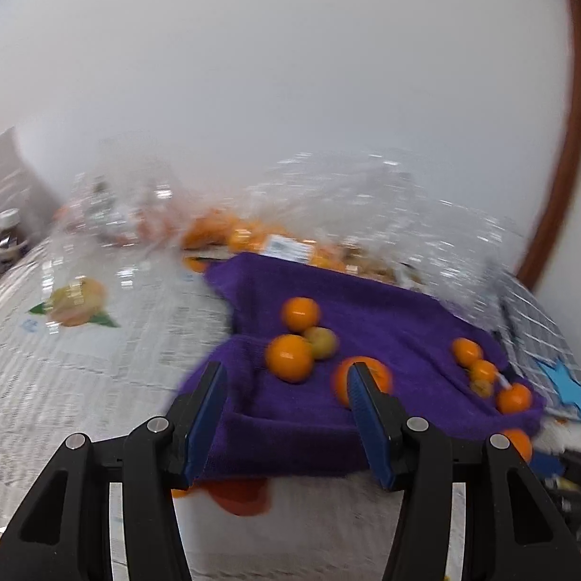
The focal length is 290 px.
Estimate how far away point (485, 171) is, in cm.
46.3
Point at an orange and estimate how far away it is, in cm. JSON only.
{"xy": [287, 355], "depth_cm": 20.0}
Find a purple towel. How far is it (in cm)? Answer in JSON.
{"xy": [277, 428], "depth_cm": 13.9}
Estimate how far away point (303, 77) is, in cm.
35.7
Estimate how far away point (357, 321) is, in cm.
31.9
